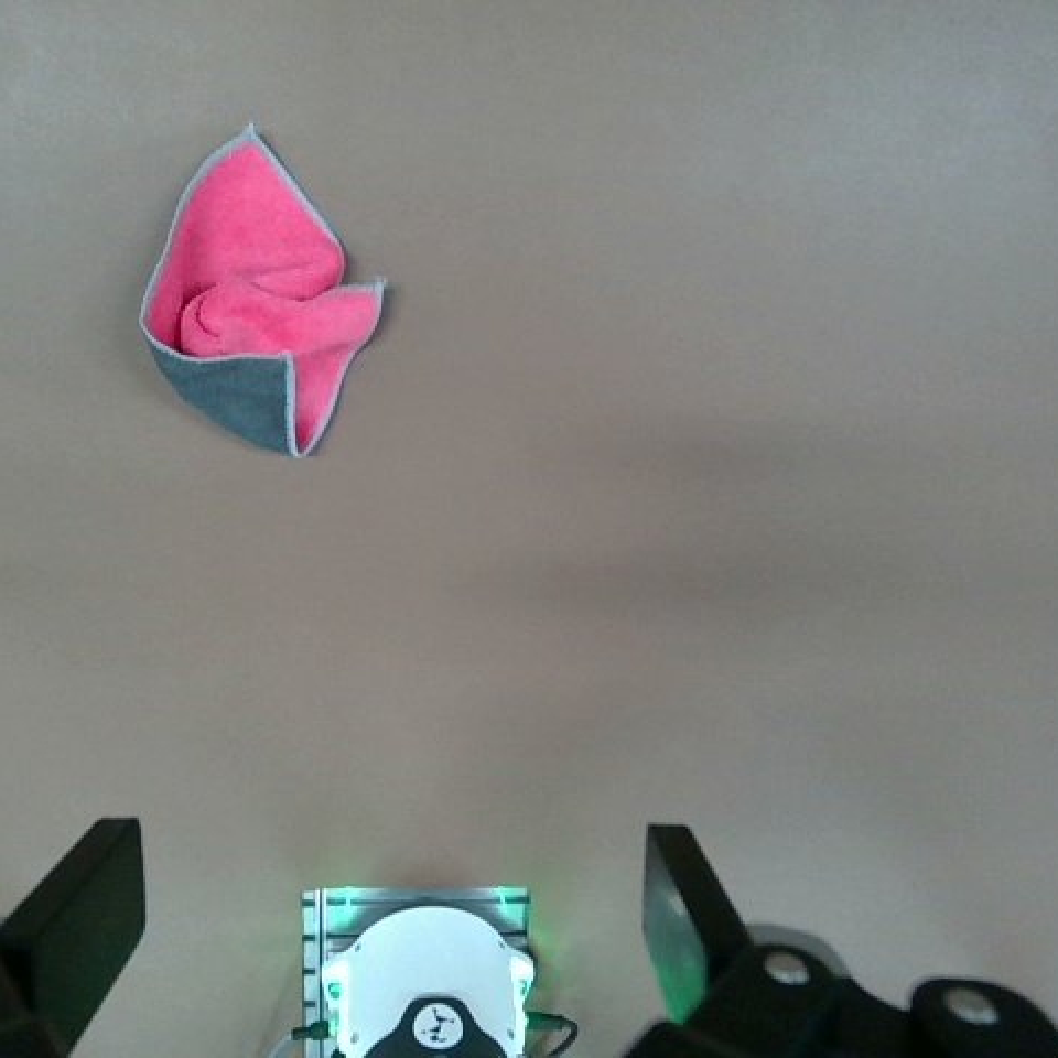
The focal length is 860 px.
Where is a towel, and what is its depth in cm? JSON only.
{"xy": [256, 329], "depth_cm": 52.0}
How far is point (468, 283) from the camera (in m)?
0.56
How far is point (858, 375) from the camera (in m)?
0.60
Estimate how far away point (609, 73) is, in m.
0.52
